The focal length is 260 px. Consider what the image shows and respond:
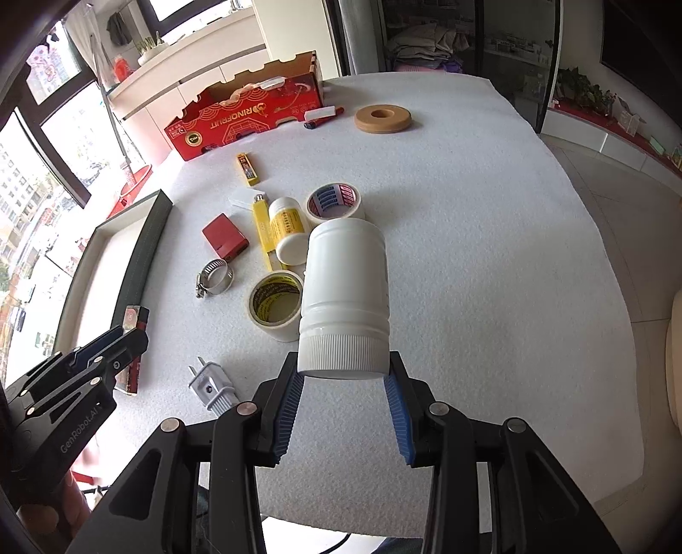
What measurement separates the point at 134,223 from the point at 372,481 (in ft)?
1.611

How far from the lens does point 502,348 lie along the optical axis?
0.552 feet

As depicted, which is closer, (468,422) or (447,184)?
(468,422)

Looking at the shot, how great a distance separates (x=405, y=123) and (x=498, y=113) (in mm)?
205

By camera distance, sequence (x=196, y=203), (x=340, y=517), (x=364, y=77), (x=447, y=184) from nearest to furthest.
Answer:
(x=340, y=517) < (x=447, y=184) < (x=196, y=203) < (x=364, y=77)

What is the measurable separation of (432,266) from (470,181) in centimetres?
12.9

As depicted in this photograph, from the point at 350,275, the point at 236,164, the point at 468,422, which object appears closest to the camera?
the point at 468,422

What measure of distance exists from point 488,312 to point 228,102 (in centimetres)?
46.7

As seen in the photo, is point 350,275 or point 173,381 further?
point 173,381

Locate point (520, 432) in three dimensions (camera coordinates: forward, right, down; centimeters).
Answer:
(6.1, 5.6, 4.5)

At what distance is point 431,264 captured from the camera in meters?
0.211

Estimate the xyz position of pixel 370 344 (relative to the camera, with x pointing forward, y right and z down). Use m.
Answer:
(0.100, 0.010, 0.020)

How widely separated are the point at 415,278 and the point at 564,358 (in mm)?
147

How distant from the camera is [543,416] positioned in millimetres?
137

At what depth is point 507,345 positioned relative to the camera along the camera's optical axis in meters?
0.169

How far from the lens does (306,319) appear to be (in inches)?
4.25

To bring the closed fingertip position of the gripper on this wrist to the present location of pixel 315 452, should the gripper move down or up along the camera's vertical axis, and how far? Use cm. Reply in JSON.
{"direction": "down", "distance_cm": 7.5}

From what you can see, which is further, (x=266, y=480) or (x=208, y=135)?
(x=208, y=135)

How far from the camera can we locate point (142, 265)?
260 millimetres

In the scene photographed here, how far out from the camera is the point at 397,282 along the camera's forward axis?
0.209m

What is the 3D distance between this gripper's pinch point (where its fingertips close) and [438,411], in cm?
6.0

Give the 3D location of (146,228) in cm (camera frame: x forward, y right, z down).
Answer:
(27.0, -26.3, -8.5)

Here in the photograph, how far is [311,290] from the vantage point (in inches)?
4.38

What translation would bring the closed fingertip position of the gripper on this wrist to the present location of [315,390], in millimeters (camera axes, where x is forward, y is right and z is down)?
(50, -22, 35)

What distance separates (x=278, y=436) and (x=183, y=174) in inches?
18.89

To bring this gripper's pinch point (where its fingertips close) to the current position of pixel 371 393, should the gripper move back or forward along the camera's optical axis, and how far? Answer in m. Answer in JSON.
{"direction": "forward", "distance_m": 0.043}

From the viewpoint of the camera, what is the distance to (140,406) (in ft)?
0.622
